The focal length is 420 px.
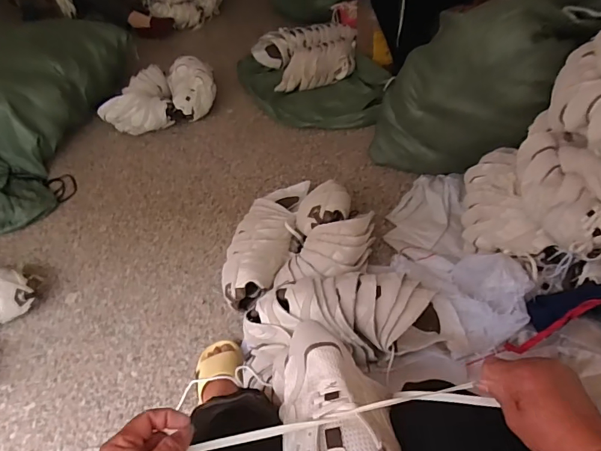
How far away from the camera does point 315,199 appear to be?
106.3 centimetres

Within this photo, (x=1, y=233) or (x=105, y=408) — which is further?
(x=1, y=233)

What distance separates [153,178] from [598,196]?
1.240 metres

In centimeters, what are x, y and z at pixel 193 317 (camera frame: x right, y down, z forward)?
(-26.4, 22.7, 104.5)

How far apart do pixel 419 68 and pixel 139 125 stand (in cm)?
103.5

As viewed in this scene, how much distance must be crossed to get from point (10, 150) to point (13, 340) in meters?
0.706

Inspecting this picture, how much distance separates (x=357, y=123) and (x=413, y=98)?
1.559 ft

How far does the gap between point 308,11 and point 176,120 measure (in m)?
1.000

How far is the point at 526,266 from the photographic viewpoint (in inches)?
36.58

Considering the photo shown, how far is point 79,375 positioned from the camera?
0.960 metres

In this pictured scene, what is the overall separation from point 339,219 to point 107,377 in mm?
654

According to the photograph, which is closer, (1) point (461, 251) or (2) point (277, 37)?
(1) point (461, 251)

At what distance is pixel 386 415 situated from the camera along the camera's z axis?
0.460 m

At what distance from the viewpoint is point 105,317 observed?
1.064 metres

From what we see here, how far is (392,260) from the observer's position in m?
1.069

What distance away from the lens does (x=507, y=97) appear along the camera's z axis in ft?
2.990

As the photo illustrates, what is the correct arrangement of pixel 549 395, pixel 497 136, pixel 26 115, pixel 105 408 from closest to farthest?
1. pixel 549 395
2. pixel 105 408
3. pixel 497 136
4. pixel 26 115

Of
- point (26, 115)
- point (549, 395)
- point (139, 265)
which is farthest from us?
point (26, 115)

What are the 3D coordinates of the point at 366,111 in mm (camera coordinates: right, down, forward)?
(241, -413, 1533)

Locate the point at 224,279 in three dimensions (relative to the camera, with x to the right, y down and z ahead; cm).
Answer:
(-18.3, 13.1, 101.6)

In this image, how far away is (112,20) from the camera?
7.645 ft

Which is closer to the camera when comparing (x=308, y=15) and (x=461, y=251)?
(x=461, y=251)

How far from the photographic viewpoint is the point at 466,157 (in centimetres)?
117.9
